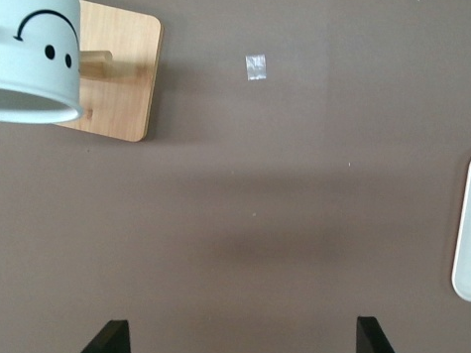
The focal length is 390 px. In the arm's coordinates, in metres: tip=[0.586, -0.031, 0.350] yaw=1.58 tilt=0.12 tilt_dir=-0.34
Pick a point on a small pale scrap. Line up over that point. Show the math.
Small pale scrap: pixel (257, 63)
Where the gripper would land: (272, 176)
Offset right in the picture ≈ -0.018 m
Offset up in the picture ≈ 0.144 m
Picture right, in the arm's axes = (cos(yaw), sin(yaw)) = (cos(1.58), sin(1.58)) = (-0.009, 1.000)
Picture up, in the arm's axes = (-sin(yaw), cos(yaw)) = (-1.000, -0.009)
Move = offset right * picture right + offset up * picture up = -0.018 * (-0.009, 1.000) + 0.144 * (-1.000, -0.009) = (-0.144, -0.019) m
New position = tip + move = (0.586, -0.031) + (-0.144, -0.019) = (0.442, -0.050) m
Length of the move = sqrt((-0.144)^2 + (-0.019)^2) = 0.145 m
Lined up before moving (within 0.02 m)? 0.145 >= 0.02, so no
